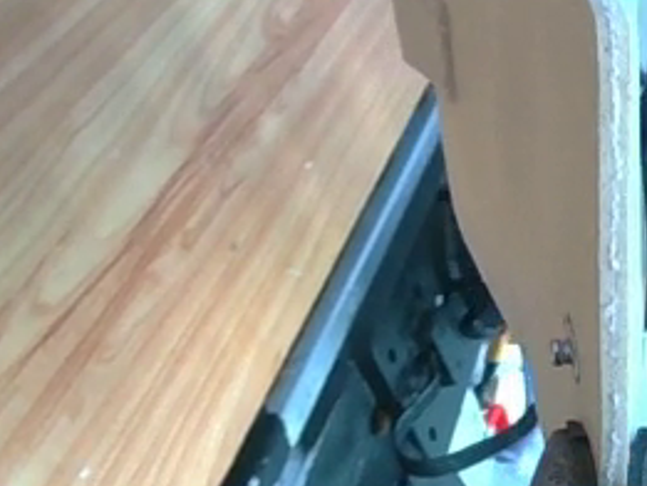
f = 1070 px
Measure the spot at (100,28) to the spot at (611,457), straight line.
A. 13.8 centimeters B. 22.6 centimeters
B
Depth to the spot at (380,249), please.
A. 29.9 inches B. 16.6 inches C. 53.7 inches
B
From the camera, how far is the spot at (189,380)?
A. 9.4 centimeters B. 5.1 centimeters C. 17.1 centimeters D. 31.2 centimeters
D
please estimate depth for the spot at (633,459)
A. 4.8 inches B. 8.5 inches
A
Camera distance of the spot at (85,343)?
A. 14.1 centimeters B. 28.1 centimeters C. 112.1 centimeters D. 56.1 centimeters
B
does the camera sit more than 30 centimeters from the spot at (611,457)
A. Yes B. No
B
